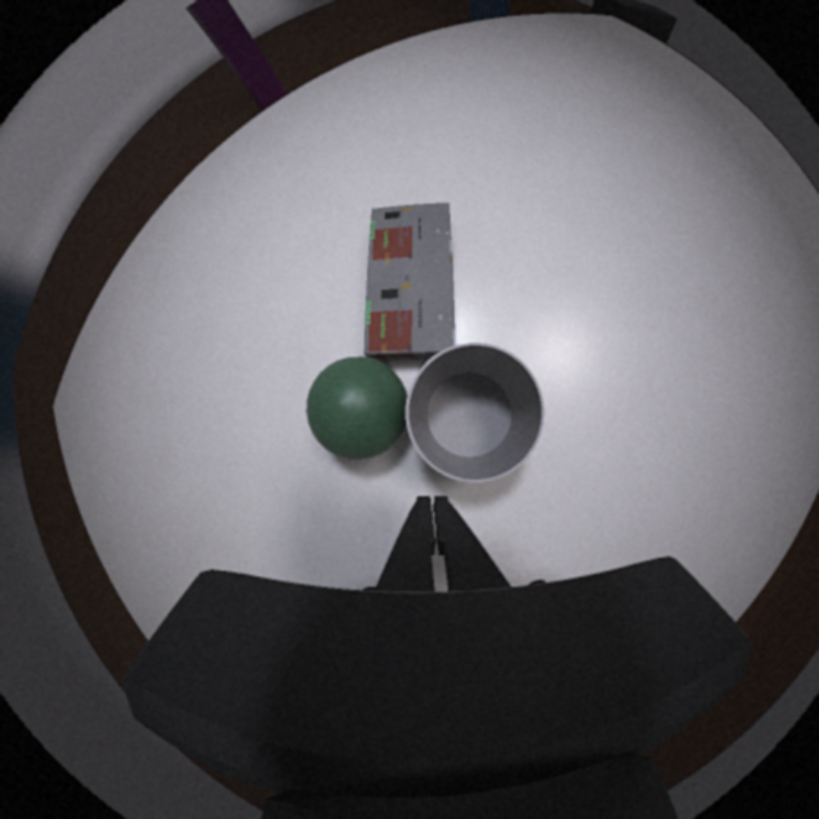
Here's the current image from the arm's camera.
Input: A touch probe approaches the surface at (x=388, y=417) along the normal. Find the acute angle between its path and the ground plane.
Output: roughly 38 degrees
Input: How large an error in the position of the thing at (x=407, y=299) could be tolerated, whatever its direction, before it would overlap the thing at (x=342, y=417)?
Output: roughly 0.5 cm
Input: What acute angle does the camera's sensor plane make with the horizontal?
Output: roughly 9 degrees
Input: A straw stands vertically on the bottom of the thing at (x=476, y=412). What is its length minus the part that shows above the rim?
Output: roughly 6.7 cm
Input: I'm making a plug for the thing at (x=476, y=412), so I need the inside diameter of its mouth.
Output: roughly 6.8 cm
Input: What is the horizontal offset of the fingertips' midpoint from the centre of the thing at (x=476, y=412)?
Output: roughly 4.5 cm
